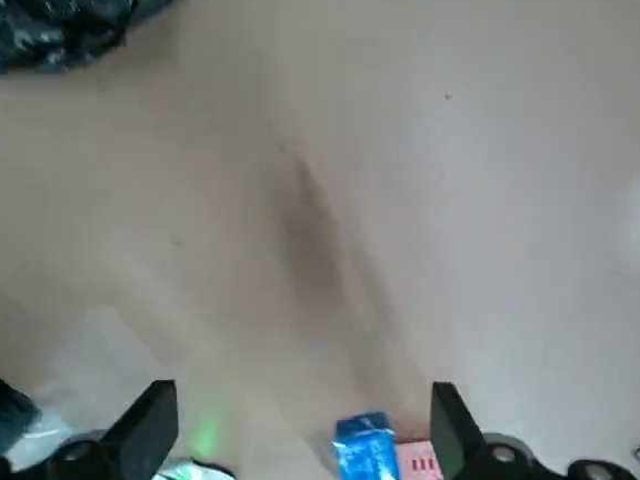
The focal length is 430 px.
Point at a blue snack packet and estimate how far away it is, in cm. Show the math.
Pixel: (363, 442)
Edges: (340, 468), (396, 458)
Size in pixels = sqrt((396 - 340)^2 + (468 - 458)^2) = 57 px
True size ≈ 10.9 cm
Distance from the camera = focal length * true size / size in pixels = 430 * 10.9 / 57 = 82.2 cm
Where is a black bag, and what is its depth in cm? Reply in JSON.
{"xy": [40, 22], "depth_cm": 40.1}
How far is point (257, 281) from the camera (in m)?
0.646
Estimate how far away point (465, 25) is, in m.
0.421
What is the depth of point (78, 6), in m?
0.400
